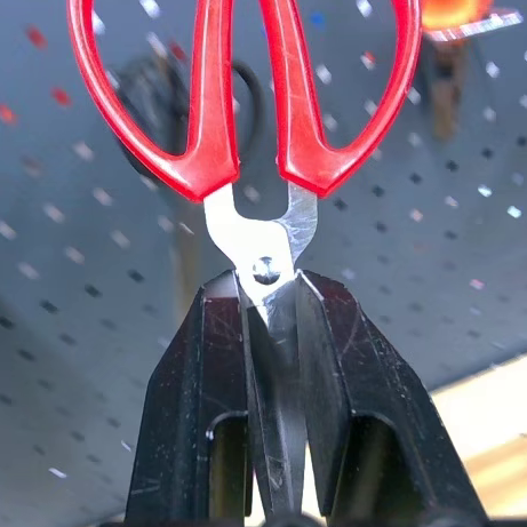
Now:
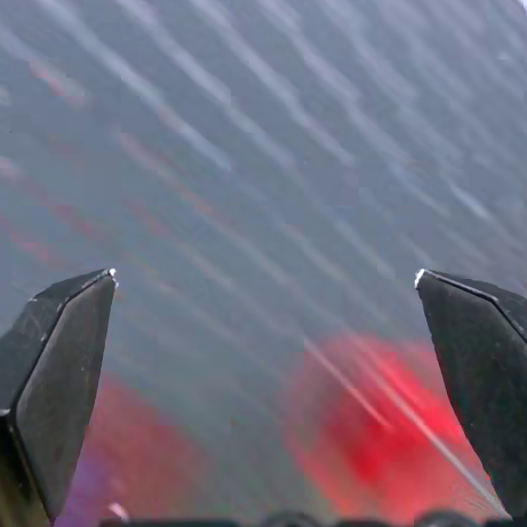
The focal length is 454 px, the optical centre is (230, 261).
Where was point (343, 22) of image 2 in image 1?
out of view
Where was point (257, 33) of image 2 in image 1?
out of view
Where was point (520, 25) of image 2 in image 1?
out of view
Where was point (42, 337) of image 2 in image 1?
on the gripper
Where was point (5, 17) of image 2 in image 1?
out of view
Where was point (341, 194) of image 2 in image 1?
out of view
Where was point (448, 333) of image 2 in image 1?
on the gripper
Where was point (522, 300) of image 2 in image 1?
on the gripper
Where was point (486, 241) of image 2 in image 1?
out of view
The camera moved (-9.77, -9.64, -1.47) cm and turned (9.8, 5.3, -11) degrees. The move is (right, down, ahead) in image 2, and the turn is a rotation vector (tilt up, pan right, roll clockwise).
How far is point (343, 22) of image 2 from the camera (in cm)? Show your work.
Match in image 1: out of view, so can't triangulate
Depth ~ 17.7 cm
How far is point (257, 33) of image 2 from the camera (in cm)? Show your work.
Match in image 1: out of view, so can't triangulate
Depth ~ 17.1 cm
